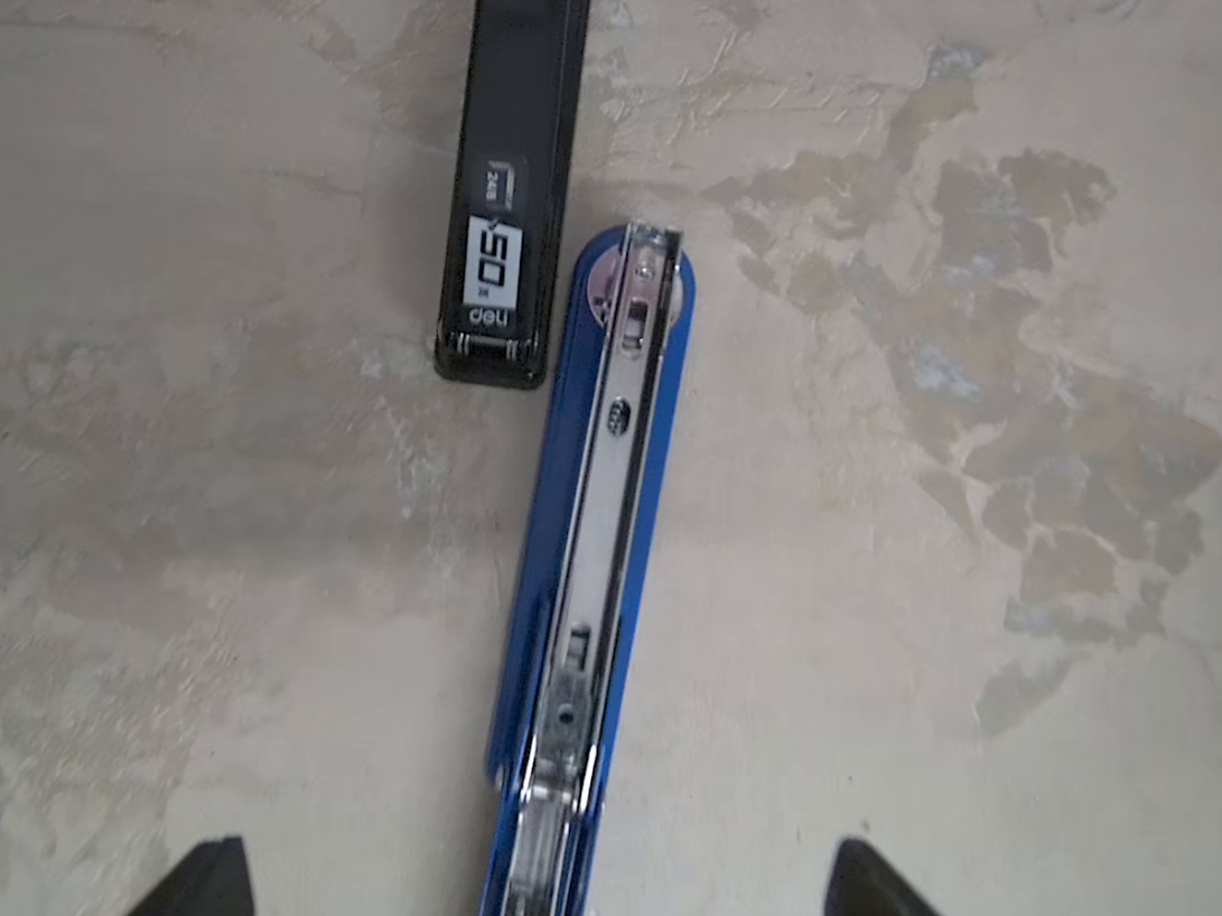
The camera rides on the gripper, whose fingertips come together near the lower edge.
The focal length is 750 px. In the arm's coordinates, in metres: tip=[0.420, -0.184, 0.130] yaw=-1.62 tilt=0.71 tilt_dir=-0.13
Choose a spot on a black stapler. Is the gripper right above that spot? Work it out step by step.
Black stapler: pixel (513, 158)
Going straight down, the gripper lands at: (498, 781)
Offset right in the picture ≈ 0.002 m
Offset up in the picture ≈ 0.138 m
Picture right, in the arm's axes = (cos(yaw), sin(yaw)) = (cos(-1.62), sin(-1.62)) = (-0.049, -0.999)
Picture up, in the arm's axes = (-sin(yaw), cos(yaw)) = (0.999, -0.049)
Move = offset right · picture right + offset up · picture up = 0.002 · (-0.049, -0.999) + 0.138 · (0.999, -0.049) = (0.138, -0.009) m
Target = tip + move = (0.420, -0.184) + (0.138, -0.009) = (0.558, -0.193) m
Length of the move = √(0.138² + (-0.009)²) = 0.138 m
Lined up (within 0.02 m)? 0.138 ≥ 0.02, so no
